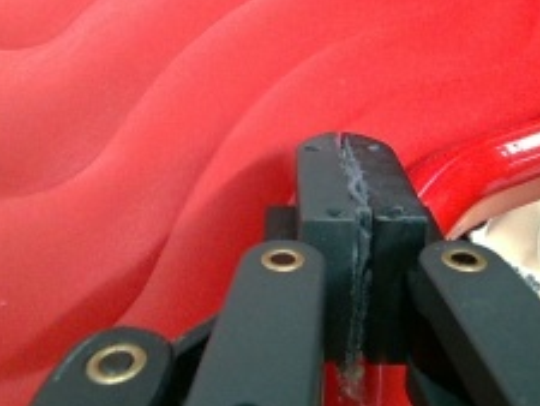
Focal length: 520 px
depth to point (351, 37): 14.5cm
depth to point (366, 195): 8.6cm
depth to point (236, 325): 6.2cm
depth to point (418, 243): 8.0cm
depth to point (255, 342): 5.9cm
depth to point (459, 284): 6.8cm
